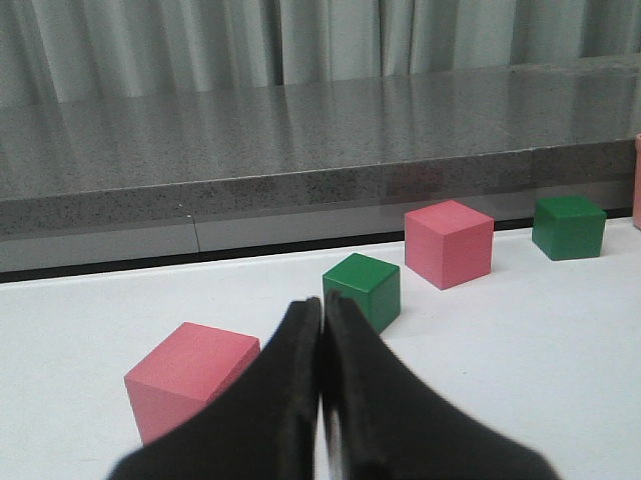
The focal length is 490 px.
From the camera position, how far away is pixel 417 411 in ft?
0.224

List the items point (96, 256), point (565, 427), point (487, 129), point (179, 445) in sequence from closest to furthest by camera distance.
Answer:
point (179, 445) → point (565, 427) → point (96, 256) → point (487, 129)

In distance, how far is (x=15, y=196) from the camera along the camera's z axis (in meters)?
0.516

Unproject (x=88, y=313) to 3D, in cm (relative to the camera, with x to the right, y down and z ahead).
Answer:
(-22.6, 9.3, 48.0)

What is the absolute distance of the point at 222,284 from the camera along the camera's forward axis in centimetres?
51.0

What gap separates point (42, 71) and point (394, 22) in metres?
0.789

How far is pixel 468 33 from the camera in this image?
1.142 metres

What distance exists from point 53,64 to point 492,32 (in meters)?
0.970

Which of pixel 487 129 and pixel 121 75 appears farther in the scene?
pixel 121 75

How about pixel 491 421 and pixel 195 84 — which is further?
pixel 195 84

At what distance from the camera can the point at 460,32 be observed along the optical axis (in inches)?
45.17

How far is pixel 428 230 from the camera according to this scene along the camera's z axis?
46.4 cm

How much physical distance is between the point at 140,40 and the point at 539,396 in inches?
41.56

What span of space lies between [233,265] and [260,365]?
47.1 centimetres

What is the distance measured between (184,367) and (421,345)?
18.9cm

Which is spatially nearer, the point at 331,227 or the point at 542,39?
the point at 331,227

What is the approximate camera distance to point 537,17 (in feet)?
3.825

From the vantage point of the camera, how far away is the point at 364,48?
1.105 meters

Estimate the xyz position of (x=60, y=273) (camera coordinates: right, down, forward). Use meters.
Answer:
(-0.297, 0.063, 0.564)

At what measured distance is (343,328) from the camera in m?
0.099

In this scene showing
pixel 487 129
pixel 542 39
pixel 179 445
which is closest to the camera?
pixel 179 445

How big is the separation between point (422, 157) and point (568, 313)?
8.39 inches

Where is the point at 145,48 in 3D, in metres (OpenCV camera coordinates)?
(-0.389, -0.376, 1.096)
